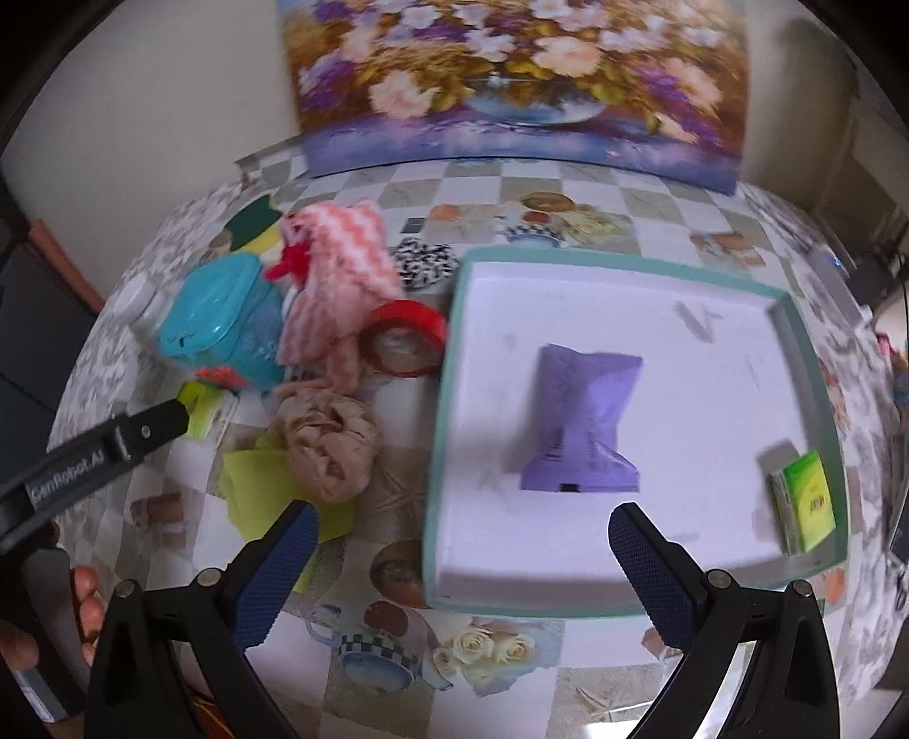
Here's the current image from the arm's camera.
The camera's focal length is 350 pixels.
Q: Assess: is the red tape roll at <402, 340> too wide for a finger spread of 3cm?
A: Yes.
Q: With the red tape roll at <402, 340> as reference, answer right or left: where is the white tray at <730, 391> in the image?
A: Right.
Q: Ignoring left and right, is the purple tissue pack at <582, 391> up or down from the pink-and-white striped fluffy cloth at <351, 270> in the picture?
A: Down.
Q: The pink-and-white striped fluffy cloth at <351, 270> is fixed in place; which horizontal direction should the purple tissue pack at <582, 391> be shifted to reach it?
A: Left.
Q: To put the white tray at <730, 391> at the pink-and-white striped fluffy cloth at <351, 270>, which way in the frame must it move? Answer with up or down.
A: Up.
